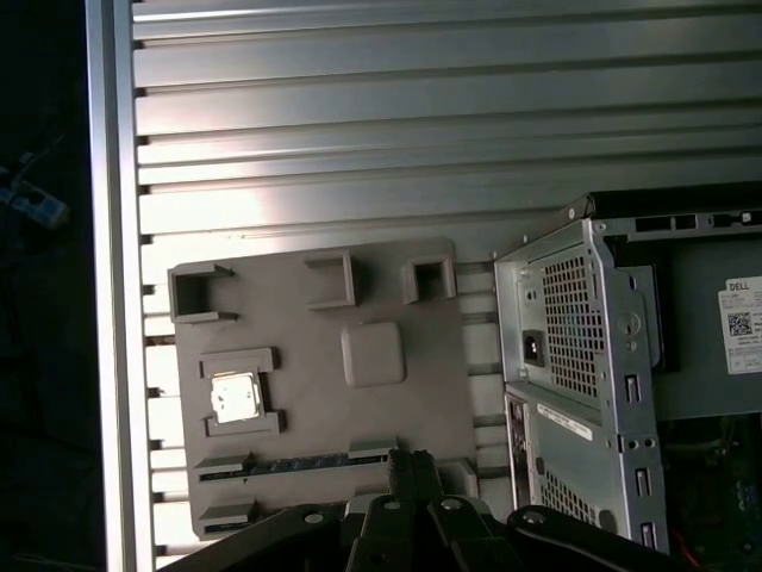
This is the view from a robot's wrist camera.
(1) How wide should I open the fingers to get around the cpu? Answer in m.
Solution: 0.036
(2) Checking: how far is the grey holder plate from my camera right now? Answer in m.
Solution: 0.357
